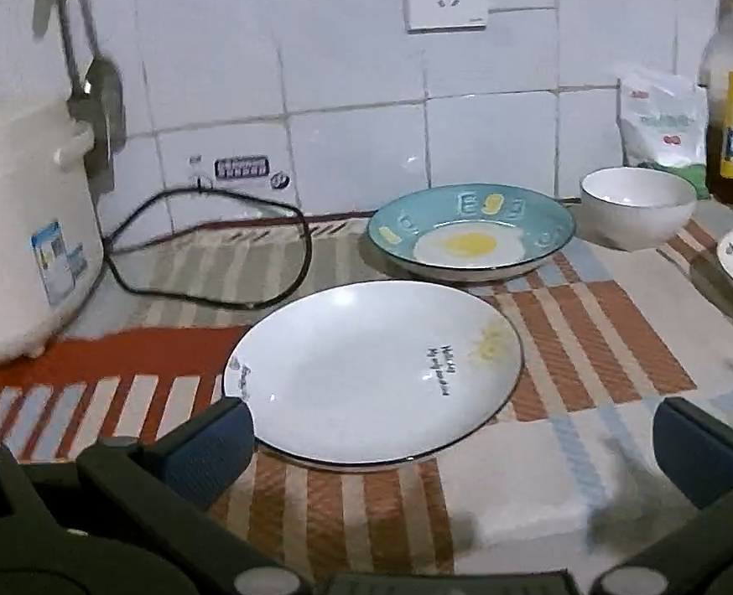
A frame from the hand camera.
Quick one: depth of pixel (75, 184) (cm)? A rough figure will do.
55 centimetres
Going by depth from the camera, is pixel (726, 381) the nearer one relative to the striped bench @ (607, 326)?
Yes
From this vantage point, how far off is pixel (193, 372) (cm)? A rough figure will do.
48 centimetres
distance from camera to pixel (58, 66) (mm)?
610 millimetres
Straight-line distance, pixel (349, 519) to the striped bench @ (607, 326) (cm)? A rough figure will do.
26 centimetres
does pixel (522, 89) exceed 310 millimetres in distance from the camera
Yes
